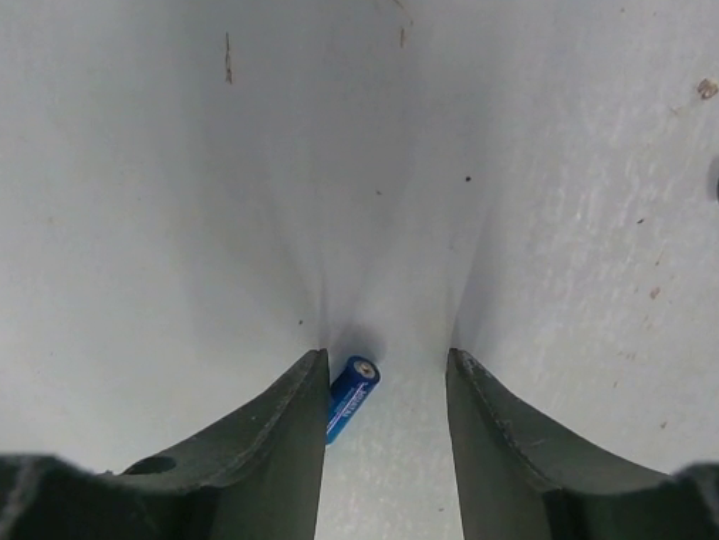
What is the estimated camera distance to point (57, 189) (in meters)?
0.15

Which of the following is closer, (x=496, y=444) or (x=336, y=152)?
(x=496, y=444)

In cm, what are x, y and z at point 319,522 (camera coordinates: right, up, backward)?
(-1.3, -8.3, -17.9)

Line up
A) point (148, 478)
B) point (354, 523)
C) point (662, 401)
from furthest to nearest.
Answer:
point (354, 523) > point (662, 401) > point (148, 478)

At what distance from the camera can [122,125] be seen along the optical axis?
0.458ft

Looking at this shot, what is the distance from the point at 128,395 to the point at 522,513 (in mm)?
142

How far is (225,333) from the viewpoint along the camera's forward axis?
0.16 m

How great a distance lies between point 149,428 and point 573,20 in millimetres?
161

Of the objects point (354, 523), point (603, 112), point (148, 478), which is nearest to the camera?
point (148, 478)

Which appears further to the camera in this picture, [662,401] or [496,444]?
[662,401]

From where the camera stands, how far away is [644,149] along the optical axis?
4.79 inches

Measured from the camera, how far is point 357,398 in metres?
0.15

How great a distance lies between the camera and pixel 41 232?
155 millimetres

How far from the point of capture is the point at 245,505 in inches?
2.54

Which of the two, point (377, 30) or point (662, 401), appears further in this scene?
point (662, 401)

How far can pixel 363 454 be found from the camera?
16.5cm

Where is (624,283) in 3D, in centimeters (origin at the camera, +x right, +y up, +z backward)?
(6.5, -0.3, -13.3)

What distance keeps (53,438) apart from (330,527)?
9.6cm

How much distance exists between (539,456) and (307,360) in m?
0.07

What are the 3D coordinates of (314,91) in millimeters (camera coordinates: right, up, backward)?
(-10, 40, -129)

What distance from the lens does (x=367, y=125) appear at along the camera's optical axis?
13.0 cm

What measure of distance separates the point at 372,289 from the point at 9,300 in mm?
107

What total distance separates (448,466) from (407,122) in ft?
0.33
